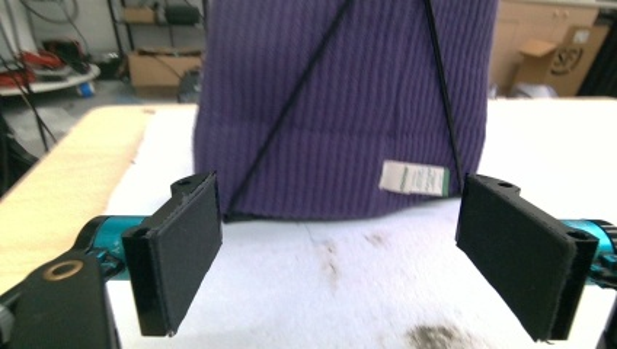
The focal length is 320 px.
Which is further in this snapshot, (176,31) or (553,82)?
(176,31)

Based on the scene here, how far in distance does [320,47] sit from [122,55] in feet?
10.02

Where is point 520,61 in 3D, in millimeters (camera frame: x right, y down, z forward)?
(1918, -1021, 2841)

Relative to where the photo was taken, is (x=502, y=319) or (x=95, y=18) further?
(x=95, y=18)

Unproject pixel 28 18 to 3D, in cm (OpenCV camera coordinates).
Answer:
(-222.1, -123.8, 249.1)

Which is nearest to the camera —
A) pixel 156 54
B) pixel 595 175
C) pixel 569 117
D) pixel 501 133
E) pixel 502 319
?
pixel 502 319

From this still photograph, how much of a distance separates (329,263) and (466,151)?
139 millimetres

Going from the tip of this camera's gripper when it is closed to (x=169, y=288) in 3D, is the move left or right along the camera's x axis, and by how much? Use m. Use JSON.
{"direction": "left", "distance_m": 0.041}

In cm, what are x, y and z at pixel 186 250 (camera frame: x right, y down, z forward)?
(-3.1, 1.9, 8.0)

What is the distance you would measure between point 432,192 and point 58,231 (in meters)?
0.27

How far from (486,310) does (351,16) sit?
0.18m

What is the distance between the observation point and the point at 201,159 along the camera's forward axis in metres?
0.20

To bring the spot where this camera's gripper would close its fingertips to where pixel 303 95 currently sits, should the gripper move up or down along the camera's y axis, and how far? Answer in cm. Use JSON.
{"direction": "up", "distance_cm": 5.4}

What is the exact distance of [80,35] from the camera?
2.64 m

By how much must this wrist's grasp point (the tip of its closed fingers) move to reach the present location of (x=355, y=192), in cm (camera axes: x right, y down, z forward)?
(2.3, 0.5, 10.5)

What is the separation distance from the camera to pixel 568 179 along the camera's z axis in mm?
304

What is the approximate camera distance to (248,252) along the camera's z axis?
0.647 ft

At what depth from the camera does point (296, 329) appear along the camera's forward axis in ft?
0.51

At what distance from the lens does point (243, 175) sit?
0.670 ft

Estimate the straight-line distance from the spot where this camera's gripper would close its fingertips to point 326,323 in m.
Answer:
0.08

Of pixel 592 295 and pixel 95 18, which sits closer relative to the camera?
pixel 592 295

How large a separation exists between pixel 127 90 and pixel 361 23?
2.78 meters

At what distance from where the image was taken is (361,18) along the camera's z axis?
0.574 feet

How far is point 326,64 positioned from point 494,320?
0.17 meters

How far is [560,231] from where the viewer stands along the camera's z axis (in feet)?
0.22

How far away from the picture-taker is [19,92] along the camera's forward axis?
6.469 feet

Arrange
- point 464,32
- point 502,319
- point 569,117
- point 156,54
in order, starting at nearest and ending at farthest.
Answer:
point 502,319, point 464,32, point 569,117, point 156,54
